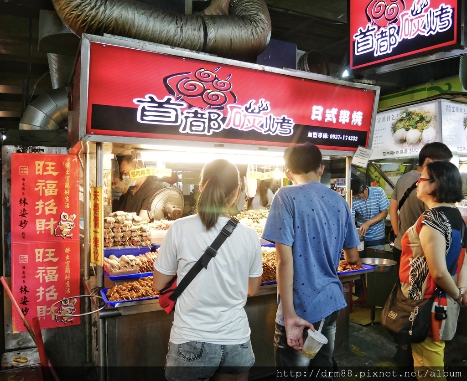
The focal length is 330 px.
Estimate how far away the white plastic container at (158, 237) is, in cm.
472.7
